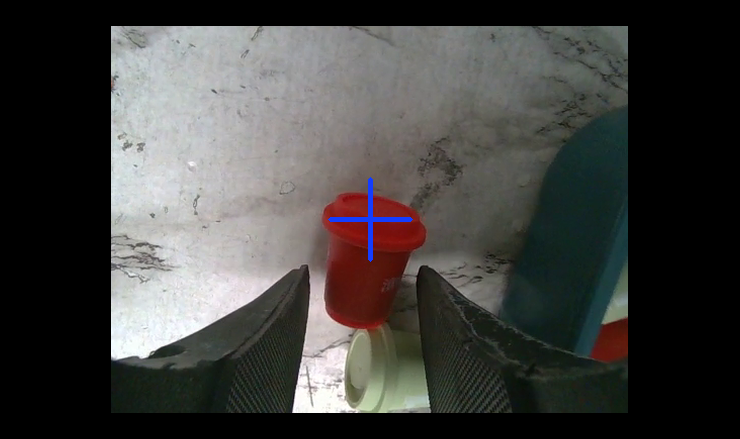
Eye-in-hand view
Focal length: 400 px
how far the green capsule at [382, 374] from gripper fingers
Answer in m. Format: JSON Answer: {"estimate_m": 0.035}
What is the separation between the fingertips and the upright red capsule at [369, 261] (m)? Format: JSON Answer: {"estimate_m": 0.022}
